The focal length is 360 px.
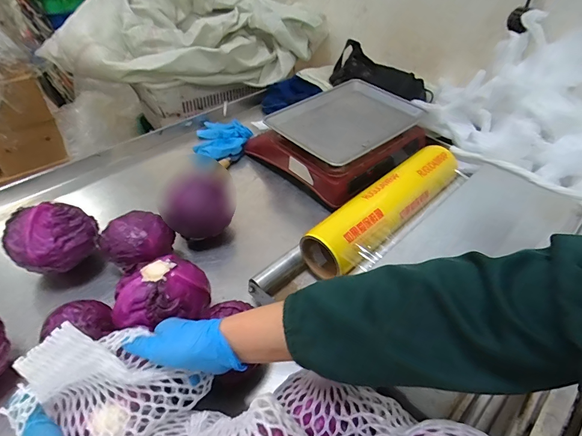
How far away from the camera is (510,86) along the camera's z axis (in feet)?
2.79

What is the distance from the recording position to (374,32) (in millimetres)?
1196

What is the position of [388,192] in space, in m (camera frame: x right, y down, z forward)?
(0.174, -0.046, 0.635)

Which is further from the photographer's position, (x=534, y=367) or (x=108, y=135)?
(x=108, y=135)

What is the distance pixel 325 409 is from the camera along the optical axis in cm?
35.4

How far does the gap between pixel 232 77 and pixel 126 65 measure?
1.055ft

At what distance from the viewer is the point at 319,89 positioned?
1086mm

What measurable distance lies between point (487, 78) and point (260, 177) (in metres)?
0.64

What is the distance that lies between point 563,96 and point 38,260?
1.13 m

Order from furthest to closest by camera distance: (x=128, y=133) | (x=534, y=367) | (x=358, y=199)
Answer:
(x=128, y=133)
(x=358, y=199)
(x=534, y=367)

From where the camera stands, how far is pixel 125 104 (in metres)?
1.56

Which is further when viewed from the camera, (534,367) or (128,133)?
(128,133)

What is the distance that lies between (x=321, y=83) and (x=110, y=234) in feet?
2.53

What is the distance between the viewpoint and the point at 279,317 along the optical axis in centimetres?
34.6

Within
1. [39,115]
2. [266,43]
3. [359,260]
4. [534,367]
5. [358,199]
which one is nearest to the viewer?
[534,367]

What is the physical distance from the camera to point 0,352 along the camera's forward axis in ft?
1.55

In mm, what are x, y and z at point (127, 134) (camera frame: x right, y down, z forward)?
(-713, -363, 1549)

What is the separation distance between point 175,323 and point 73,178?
55.2cm

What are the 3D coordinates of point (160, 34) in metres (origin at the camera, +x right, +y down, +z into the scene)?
(-0.403, -0.568, 1.100)

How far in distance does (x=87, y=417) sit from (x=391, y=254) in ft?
1.38

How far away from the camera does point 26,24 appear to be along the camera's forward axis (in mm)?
2060

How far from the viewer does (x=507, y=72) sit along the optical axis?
0.81 meters

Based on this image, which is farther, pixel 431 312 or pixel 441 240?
pixel 441 240
